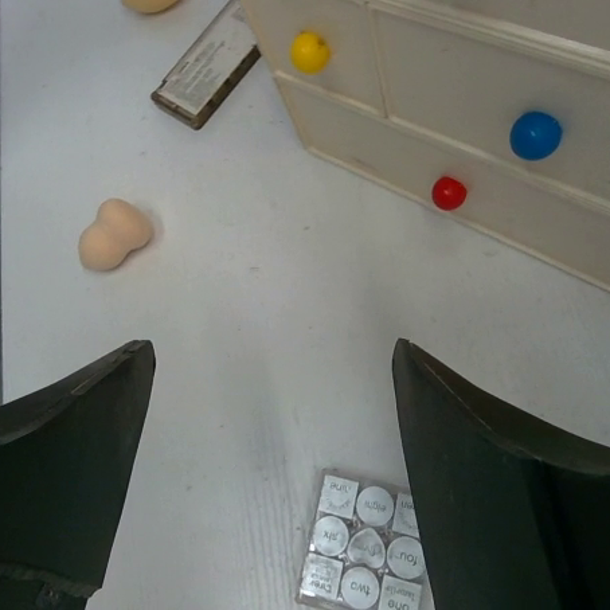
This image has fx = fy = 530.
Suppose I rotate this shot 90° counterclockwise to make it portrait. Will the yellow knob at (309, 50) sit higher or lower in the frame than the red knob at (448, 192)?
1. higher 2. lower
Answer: 2
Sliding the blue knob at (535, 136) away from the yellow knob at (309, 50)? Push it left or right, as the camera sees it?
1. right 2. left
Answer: 1
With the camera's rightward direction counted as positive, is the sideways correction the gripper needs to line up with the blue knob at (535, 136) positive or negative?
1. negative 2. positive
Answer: 2
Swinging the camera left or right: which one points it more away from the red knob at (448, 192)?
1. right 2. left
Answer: 2
